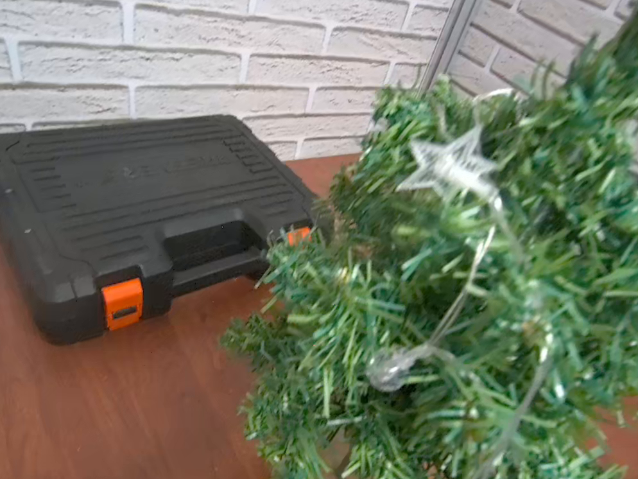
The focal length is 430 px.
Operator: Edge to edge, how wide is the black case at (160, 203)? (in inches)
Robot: About 13.8 in.
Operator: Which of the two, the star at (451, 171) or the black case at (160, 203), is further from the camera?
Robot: I'd go with the black case.
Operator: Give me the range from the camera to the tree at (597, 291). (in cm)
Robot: About 15.1 cm from the camera.
